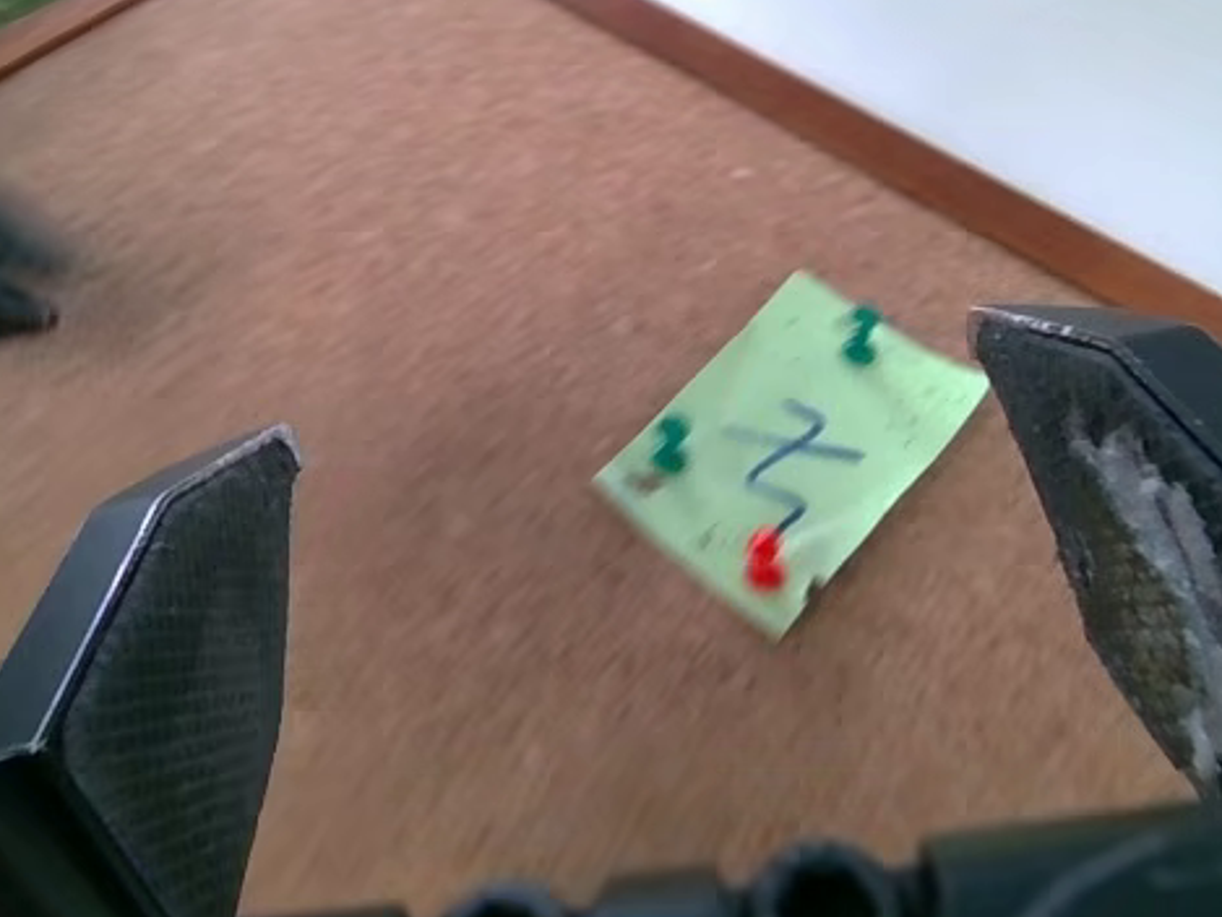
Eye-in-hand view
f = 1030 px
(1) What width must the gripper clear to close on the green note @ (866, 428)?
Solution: 5.1 centimetres
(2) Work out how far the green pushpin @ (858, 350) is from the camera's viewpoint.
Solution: 24.0 centimetres
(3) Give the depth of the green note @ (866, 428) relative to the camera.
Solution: 23.1 centimetres
